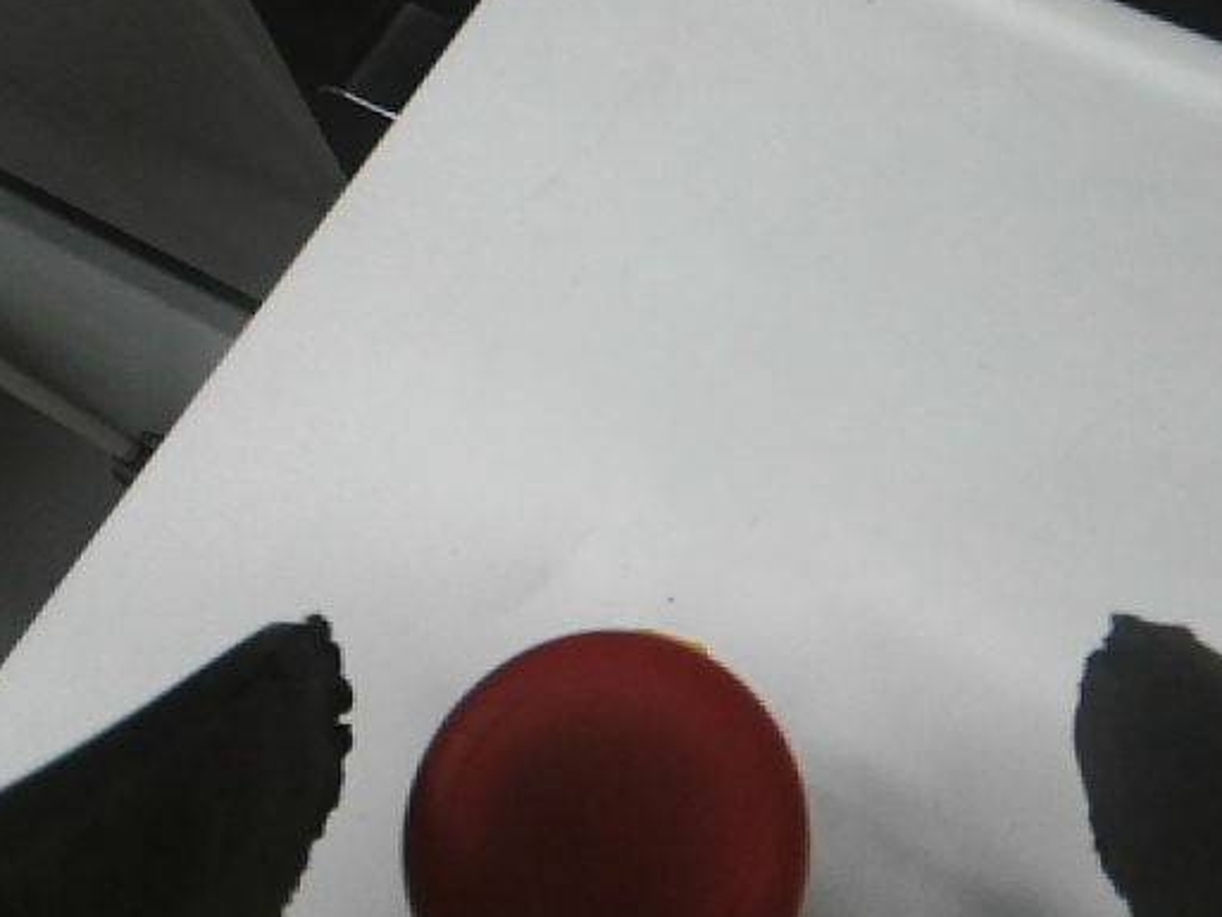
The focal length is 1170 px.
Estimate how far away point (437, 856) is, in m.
0.109
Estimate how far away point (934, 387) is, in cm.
20.6
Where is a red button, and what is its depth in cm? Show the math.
Location: (611, 839)
Endpoints: (406, 843), (806, 843)
Span in the image = 806 - 406 = 400 px
Physical span ~ 3.8 cm
Distance from the camera = focal length * physical span / span in the image = 1170 * 3.8 / 400 = 11.1 cm
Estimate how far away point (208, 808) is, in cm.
8.6
